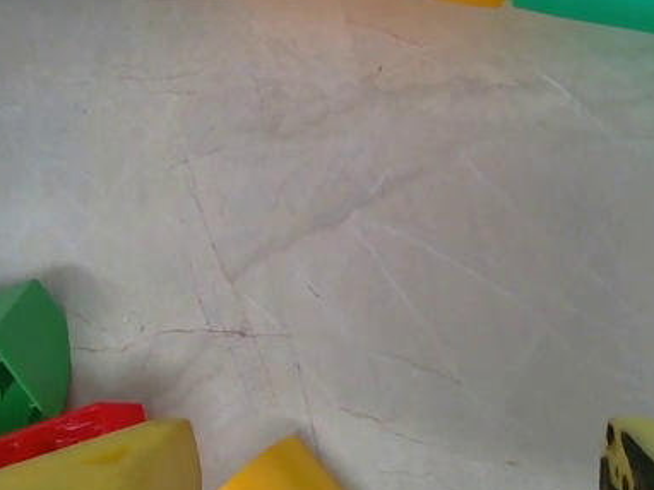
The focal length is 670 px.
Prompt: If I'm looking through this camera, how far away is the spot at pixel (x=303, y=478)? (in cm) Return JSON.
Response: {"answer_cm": 17.2}

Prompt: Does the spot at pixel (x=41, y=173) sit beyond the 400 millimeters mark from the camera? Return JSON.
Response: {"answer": false}

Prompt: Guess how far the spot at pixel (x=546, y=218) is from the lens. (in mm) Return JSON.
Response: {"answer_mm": 179}

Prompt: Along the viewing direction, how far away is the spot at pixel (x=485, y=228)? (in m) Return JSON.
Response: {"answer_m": 0.183}

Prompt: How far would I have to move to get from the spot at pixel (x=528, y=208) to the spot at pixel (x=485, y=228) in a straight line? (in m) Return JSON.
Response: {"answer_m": 0.013}

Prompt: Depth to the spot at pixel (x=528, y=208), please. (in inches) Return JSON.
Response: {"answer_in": 7.1}

